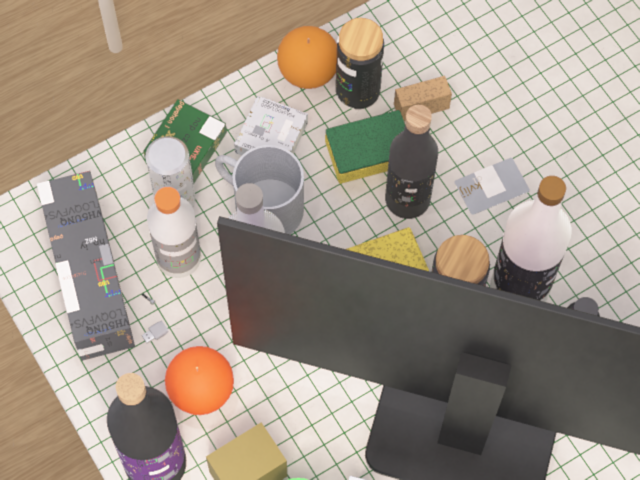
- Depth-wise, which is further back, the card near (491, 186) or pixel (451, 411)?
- the card near (491, 186)
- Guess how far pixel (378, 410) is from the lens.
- 196 cm
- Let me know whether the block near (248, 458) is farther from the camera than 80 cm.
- yes
